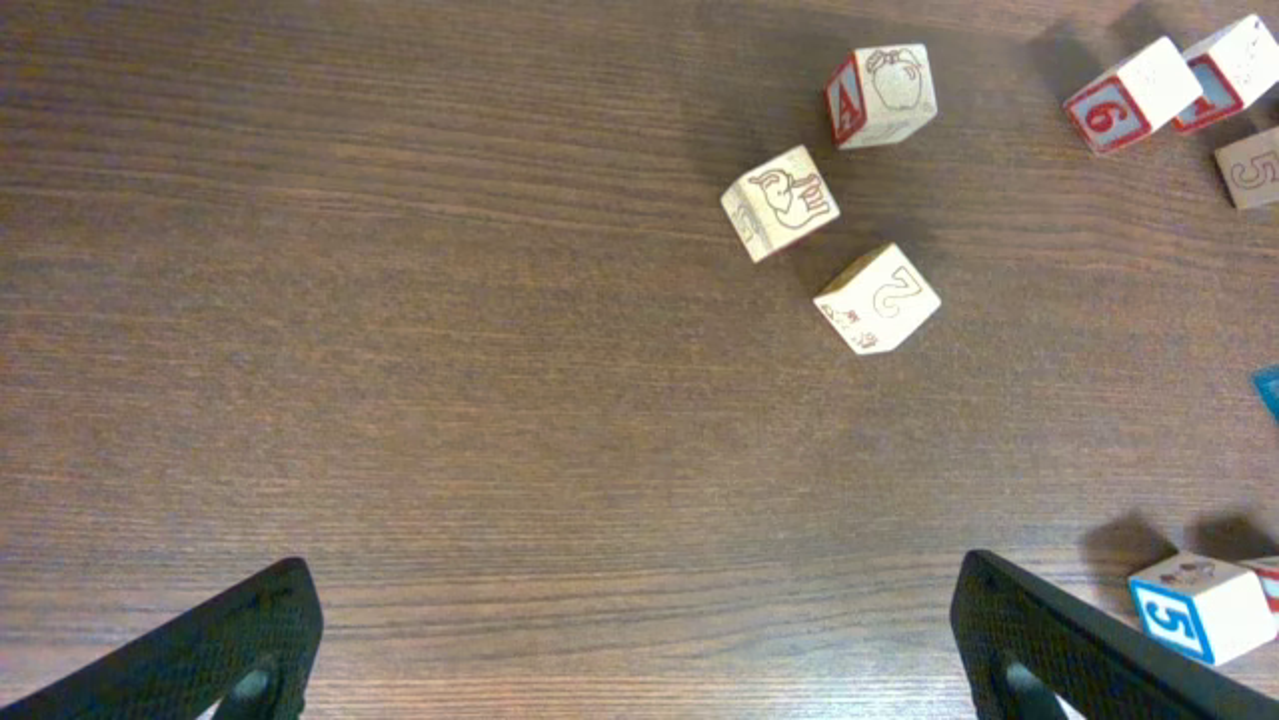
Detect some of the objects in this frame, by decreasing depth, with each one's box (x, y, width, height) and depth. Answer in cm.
- wooden toy block: [1173, 14, 106, 118], 27.5 cm
- wooden toy block: [1065, 38, 138, 116], 26.8 cm
- wooden toy block: [1129, 552, 148, 114], 25.5 cm
- wooden toy block: [825, 44, 112, 106], 25.2 cm
- wooden toy block: [813, 244, 128, 110], 24.6 cm
- wooden toy block: [721, 146, 118, 116], 24.4 cm

